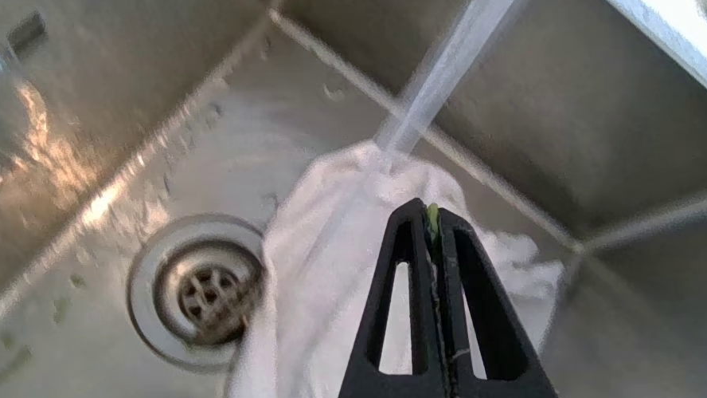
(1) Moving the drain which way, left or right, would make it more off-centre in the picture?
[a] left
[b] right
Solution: [a]
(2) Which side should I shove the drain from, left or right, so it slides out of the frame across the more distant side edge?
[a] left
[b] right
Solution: [a]
